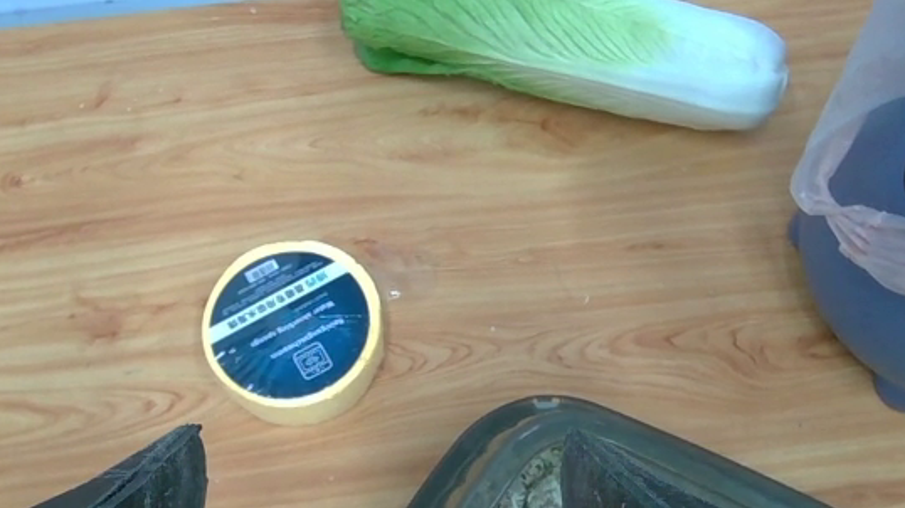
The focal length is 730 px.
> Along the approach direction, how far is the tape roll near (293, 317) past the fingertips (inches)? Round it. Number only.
8
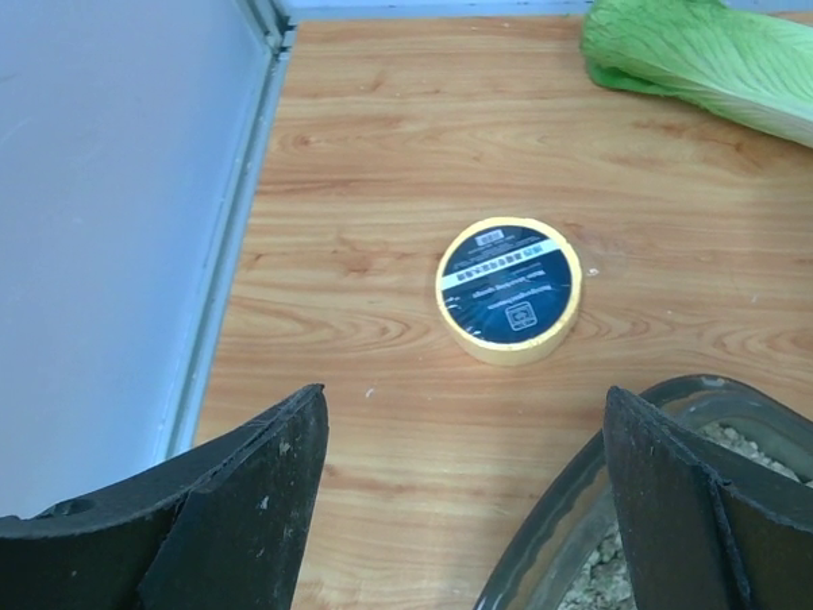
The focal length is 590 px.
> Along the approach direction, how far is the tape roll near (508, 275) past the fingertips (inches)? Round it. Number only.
9
